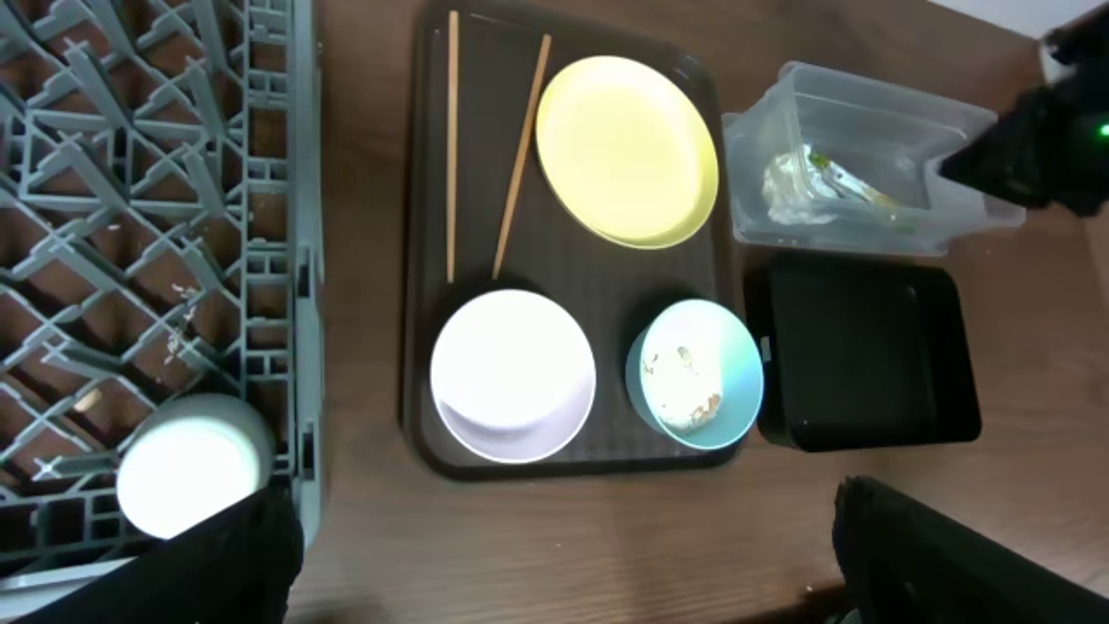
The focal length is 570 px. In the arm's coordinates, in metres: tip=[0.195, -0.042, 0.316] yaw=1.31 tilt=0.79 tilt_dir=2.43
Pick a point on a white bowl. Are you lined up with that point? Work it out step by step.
White bowl: at (513, 370)
Going straight down, the gripper lands at: (367, 464)
Error right in the picture ≈ 0.100 m
Error up in the picture ≈ 0.070 m
Picture right, in the arm's axes = (cos(yaw), sin(yaw)) = (cos(1.31), sin(1.31)) = (0.258, 0.966)
Picture up, in the arm's axes = (-sin(yaw), cos(yaw)) = (-0.966, 0.258)
Move = error right × picture right + error up × picture up = 0.100 × (0.258, 0.966) + 0.070 × (-0.966, 0.258) = (-0.042, 0.115) m
Target = tip + move = (0.195, -0.042) + (-0.042, 0.115) = (0.153, 0.073) m
Distance to move = √((-0.042)² + 0.115²) = 0.122 m
Lined up (within 0.02 m)? 0.122 ≥ 0.02, so no
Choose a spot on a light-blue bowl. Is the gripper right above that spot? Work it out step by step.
Light-blue bowl: at (695, 321)
Going straight down, the gripper lands at: (367, 464)
Error right in the picture ≈ 0.258 m
Error up in the picture ≈ 0.119 m
Picture right, in the arm's axes = (cos(yaw), sin(yaw)) = (cos(1.31), sin(1.31)) = (0.258, 0.966)
Picture up, in the arm's axes = (-sin(yaw), cos(yaw)) = (-0.966, 0.258)
Move = error right × picture right + error up × picture up = 0.258 × (0.258, 0.966) + 0.119 × (-0.966, 0.258) = (-0.048, 0.280) m
Target = tip + move = (0.195, -0.042) + (-0.048, 0.280) = (0.147, 0.238) m
Distance to move = √((-0.048)² + 0.280²) = 0.284 m
Lined up (within 0.02 m)? 0.284 ≥ 0.02, so no
